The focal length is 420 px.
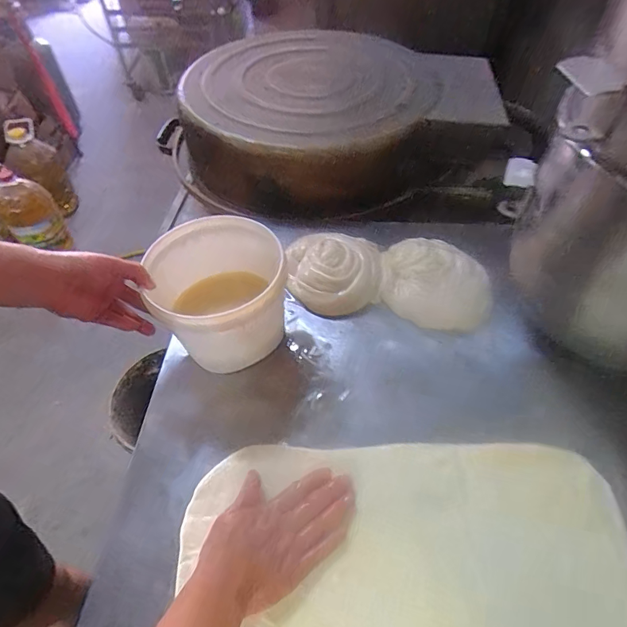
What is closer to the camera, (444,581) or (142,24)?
(444,581)

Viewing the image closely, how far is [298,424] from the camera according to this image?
0.577 m

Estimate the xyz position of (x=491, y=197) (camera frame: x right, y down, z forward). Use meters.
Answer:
(0.364, -0.238, 0.853)

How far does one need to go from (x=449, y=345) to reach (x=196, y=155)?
72.0 cm

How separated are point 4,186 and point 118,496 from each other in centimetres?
126.7

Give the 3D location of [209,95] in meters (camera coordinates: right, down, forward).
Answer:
(-0.205, -0.430, 0.822)

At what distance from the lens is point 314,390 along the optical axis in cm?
60.3

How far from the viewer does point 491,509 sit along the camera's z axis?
489mm

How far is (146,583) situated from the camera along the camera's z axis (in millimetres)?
461

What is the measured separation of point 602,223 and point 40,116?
96.78 inches

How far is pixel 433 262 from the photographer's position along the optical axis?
2.238 ft

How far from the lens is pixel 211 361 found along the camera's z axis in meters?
0.611

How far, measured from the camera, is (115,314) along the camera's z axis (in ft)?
1.679

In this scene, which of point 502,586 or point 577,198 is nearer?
point 502,586

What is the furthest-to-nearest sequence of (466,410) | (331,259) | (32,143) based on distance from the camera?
(32,143)
(331,259)
(466,410)

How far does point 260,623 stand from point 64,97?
253.5cm

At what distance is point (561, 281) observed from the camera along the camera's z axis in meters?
0.573

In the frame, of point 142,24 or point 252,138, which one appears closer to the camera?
point 252,138

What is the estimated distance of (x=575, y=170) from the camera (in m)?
0.475

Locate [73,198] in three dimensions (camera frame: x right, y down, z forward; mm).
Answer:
(-1174, -564, 2045)

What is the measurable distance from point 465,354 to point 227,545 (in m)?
0.417

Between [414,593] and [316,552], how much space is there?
0.365 feet

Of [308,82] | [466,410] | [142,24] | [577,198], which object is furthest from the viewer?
[142,24]
